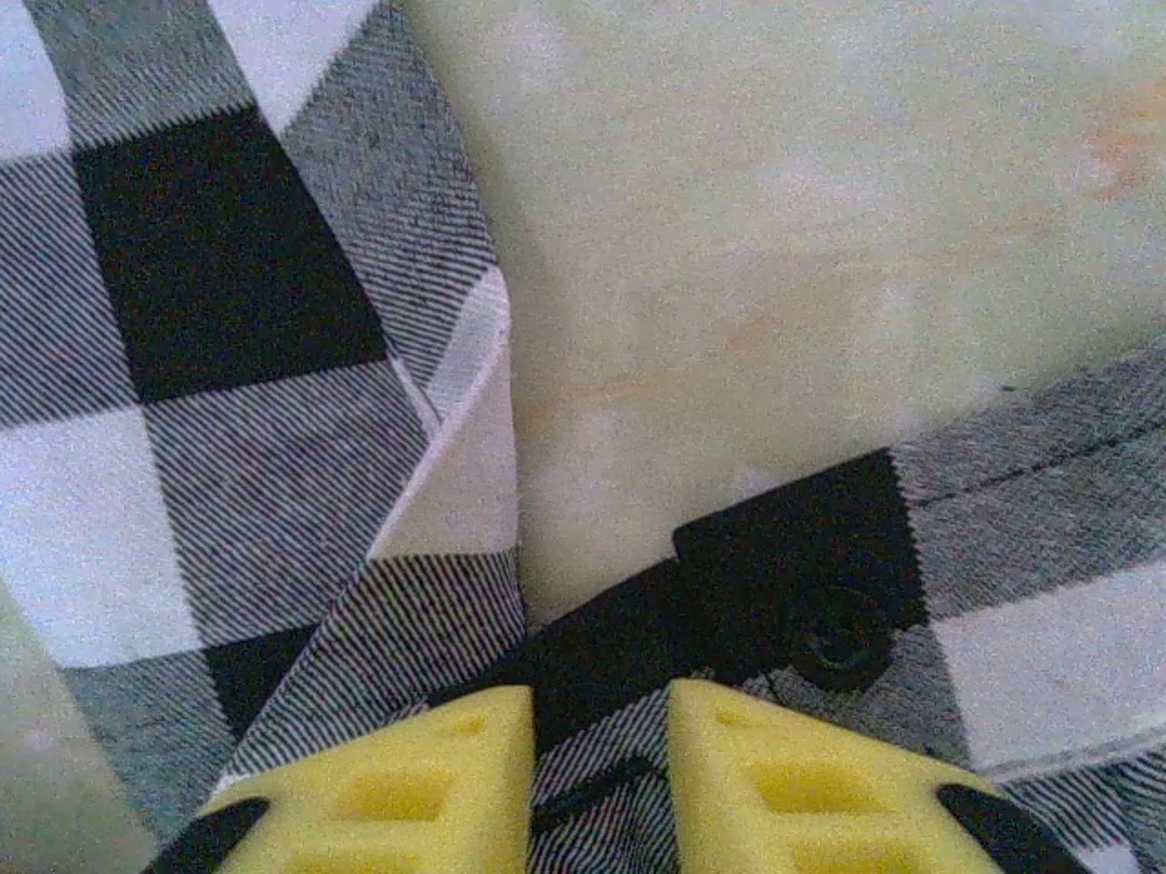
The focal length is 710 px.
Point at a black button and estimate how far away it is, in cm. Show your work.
Location: (840, 632)
Opposite edges: (840, 587), (840, 691)
Size in pixels = 691 - 587 = 104 px
True size ~ 1.4 cm
Distance from the camera = focal length * true size / size in pixels = 710 * 1.4 / 104 = 9.6 cm
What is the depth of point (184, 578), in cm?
10.2
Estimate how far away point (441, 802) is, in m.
0.070
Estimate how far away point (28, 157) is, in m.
0.099
